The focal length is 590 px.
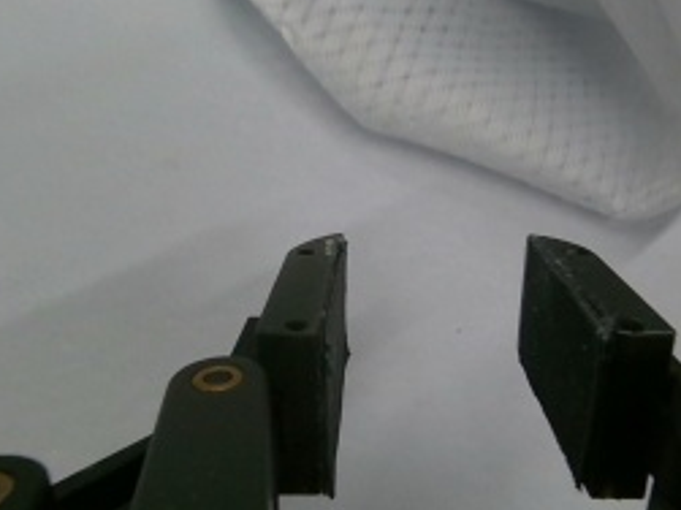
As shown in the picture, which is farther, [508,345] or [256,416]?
[508,345]

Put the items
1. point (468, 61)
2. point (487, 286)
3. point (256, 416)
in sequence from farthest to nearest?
point (468, 61) > point (487, 286) > point (256, 416)

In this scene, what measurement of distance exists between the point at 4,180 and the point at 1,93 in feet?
0.08

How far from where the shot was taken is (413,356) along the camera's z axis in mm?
142

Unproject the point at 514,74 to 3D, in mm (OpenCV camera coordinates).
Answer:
(55, -57, 186)

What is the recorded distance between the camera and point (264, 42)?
0.17m

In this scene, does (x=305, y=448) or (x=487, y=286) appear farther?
(x=487, y=286)

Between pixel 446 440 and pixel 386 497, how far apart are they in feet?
0.06

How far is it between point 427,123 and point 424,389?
0.244 ft

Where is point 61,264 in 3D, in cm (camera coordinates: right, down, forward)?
(-6.1, 0.2, 13.2)

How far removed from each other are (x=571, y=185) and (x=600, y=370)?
111 mm

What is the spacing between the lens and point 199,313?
0.441ft

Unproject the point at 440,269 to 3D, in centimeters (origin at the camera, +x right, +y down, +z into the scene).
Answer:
(2.7, 0.4, 15.5)

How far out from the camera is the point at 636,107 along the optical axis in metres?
0.20

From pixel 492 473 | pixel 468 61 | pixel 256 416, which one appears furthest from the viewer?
pixel 468 61

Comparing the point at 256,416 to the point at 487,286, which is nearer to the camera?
the point at 256,416

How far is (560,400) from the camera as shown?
86 millimetres

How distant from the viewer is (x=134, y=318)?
130 millimetres

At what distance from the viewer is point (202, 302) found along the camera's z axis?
0.445ft

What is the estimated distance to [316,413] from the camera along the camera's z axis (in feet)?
0.25

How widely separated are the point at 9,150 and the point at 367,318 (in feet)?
0.30

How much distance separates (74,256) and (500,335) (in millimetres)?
103

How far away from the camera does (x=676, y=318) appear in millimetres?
166
